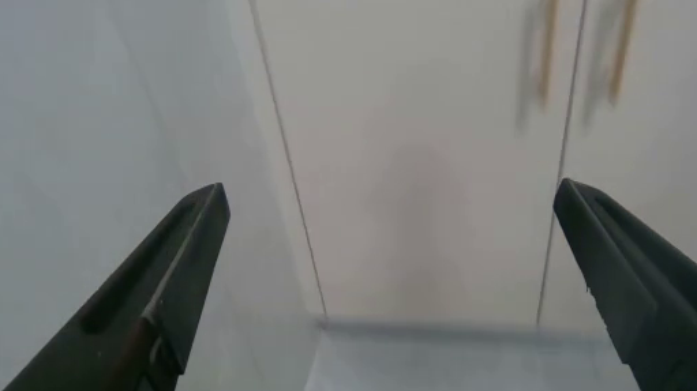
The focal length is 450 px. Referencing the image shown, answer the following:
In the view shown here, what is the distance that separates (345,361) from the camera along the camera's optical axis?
0.94 m

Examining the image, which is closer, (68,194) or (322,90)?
(68,194)

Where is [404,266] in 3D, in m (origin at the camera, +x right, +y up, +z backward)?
(0.096, -0.123, -0.774)

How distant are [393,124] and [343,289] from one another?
353mm

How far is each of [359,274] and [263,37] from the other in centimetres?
42.7

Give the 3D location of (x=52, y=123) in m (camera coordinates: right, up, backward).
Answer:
(-0.236, 0.058, -0.363)

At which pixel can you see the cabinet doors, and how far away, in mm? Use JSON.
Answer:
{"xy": [472, 141], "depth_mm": 623}

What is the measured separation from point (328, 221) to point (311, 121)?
0.18 metres

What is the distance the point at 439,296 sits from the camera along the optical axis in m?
0.80

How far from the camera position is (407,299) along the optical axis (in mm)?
819

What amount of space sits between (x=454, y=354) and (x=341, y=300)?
0.28 meters

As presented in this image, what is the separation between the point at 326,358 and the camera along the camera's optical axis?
0.95m

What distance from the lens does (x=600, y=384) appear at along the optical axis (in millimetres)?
815

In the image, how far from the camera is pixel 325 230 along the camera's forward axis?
760 mm

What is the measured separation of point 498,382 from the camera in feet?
2.79

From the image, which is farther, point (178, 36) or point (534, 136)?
point (534, 136)

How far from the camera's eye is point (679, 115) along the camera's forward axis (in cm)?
55.2

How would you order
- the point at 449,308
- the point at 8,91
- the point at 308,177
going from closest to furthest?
1. the point at 8,91
2. the point at 308,177
3. the point at 449,308
